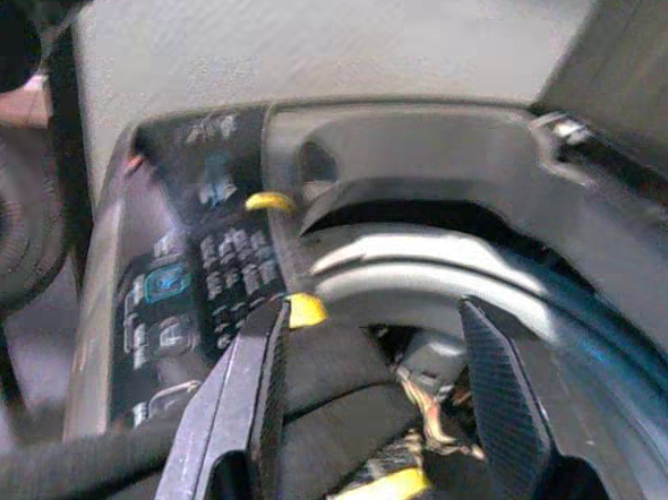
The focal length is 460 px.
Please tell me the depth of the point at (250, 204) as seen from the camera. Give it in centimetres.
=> 26.1cm
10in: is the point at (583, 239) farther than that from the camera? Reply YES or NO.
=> YES
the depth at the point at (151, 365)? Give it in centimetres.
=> 17.3cm
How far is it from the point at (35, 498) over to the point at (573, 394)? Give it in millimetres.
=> 110mm
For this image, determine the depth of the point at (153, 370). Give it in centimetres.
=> 17.2cm
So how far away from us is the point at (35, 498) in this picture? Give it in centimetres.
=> 9.7cm
